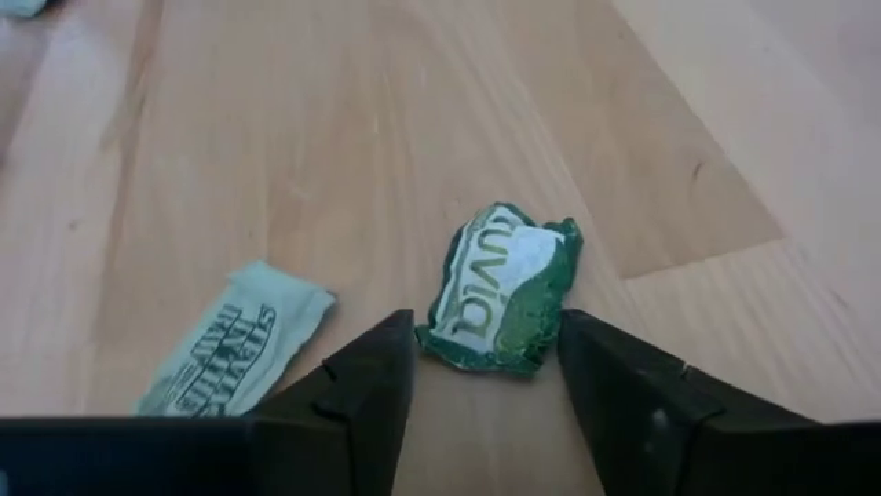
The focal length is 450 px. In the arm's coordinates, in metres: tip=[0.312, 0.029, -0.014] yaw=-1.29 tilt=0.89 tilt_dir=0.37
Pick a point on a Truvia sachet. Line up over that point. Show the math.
Truvia sachet: at (499, 292)
Spot straight below the gripper: (486, 327)
Error right in the image ≈ 0.003 m
Error up in the image ≈ 0.008 m
Image right, in the arm's axes = (cos(yaw), sin(yaw)) = (cos(-1.29), sin(-1.29)) = (0.277, -0.961)
Image up, in the arm's axes = (-sin(yaw), cos(yaw)) = (0.961, 0.277)
Move = error right × image right + error up × image up = 0.003 × (0.277, -0.961) + 0.008 × (0.961, 0.277) = (0.009, -0.001) m
Target = tip + move = (0.312, 0.029) + (0.009, -0.001) = (0.321, 0.028) m
Distance to move = √(0.009² + (-0.001)²) = 0.009 m
Already lined up (within 0.02 m)? 0.009 < 0.02, so yes
